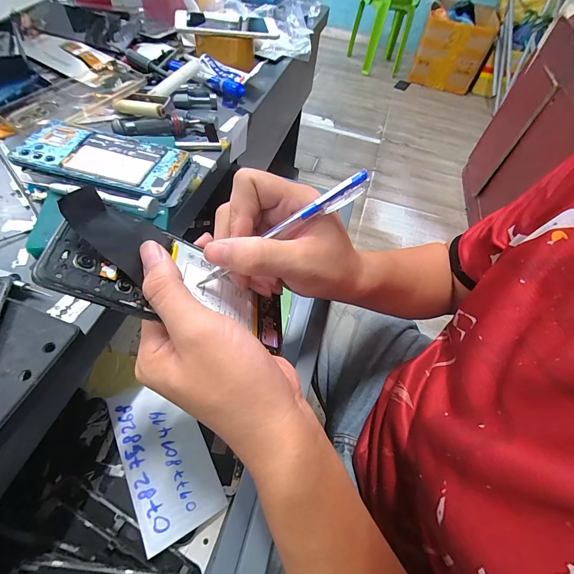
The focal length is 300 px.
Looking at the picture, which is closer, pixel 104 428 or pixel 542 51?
pixel 104 428

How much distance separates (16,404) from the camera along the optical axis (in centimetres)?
18.3

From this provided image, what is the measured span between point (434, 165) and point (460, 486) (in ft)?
6.027

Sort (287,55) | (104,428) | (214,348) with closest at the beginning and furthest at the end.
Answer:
(214,348) < (104,428) < (287,55)

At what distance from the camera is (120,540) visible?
0.874 ft

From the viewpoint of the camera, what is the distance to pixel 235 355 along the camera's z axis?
0.548 ft

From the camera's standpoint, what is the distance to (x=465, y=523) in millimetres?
196

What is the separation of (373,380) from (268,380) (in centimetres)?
33.2

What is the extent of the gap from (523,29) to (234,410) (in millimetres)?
2933

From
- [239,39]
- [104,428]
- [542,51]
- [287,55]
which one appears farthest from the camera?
[542,51]

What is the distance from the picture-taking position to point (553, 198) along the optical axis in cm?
25.3

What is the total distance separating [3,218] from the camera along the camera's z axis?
0.911ft

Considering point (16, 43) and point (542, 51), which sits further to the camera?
point (542, 51)

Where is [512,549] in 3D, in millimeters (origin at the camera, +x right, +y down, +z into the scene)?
(122, 142, 164)

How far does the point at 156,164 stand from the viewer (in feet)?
0.993

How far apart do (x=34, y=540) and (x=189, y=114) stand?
1.501 feet

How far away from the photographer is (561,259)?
0.727 feet

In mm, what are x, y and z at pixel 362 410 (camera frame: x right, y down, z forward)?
(109, 178, 436)

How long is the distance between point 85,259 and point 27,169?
21.1 cm

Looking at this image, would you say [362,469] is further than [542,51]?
No

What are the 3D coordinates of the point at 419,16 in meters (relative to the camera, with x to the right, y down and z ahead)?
(0.920, -1.877, 2.096)

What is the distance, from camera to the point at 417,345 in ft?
1.601

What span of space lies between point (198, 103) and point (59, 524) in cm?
49.2
